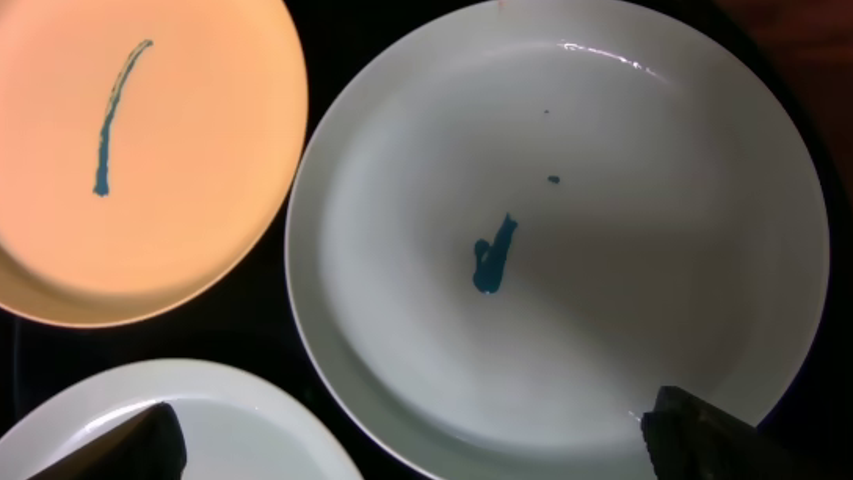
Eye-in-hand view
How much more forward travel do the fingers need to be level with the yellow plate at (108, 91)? 6.7 in
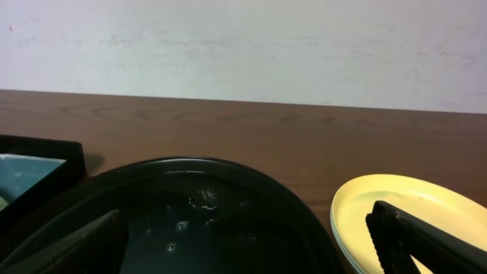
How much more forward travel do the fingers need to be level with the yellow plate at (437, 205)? 6.8 in
